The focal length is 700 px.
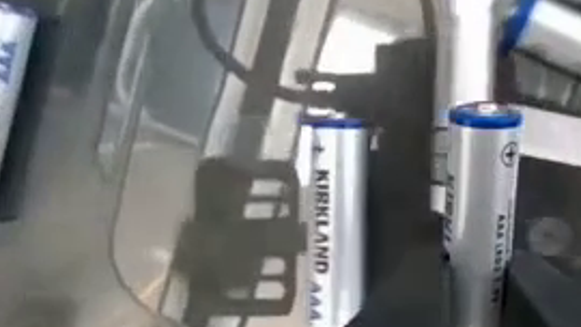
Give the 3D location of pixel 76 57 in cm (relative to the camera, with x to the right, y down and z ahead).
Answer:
(-4.0, -2.0, 14.2)

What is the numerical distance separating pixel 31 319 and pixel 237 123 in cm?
5.8

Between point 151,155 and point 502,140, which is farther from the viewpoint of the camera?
point 151,155

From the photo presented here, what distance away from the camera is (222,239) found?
0.458 ft

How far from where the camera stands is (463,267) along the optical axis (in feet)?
0.319

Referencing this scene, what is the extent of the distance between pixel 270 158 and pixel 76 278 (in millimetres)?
46

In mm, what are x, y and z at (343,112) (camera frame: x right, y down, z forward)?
(10, -10, 132)

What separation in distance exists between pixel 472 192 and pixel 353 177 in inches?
1.26

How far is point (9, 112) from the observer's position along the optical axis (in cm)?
13.9

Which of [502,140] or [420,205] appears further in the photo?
[420,205]

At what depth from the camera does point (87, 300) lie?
0.146 metres

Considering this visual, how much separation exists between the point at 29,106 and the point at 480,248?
0.093m

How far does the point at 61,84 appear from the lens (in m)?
0.143

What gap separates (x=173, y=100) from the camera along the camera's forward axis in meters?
0.139

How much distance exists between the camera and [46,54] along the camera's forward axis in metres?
0.143

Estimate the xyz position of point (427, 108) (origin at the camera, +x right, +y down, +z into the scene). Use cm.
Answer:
(2.6, -1.0, 12.9)

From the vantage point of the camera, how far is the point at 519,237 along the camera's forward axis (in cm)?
12.7

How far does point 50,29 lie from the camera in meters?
0.142

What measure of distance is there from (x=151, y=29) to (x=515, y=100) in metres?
0.070
